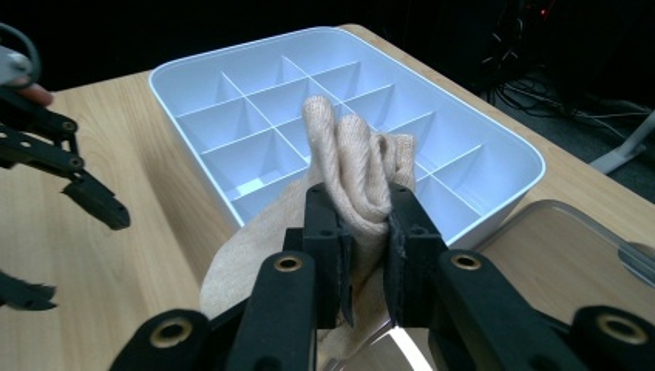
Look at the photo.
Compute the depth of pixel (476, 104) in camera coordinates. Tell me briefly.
About 47.4 centimetres from the camera.

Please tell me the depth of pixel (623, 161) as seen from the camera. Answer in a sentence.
Pixel (623, 161) sits about 136.8 centimetres away.

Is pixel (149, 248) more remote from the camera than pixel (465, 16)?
No.

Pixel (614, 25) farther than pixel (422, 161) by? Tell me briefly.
Around 78.4 centimetres, I think.

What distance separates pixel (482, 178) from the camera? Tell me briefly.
Estimated at 32.7 centimetres.

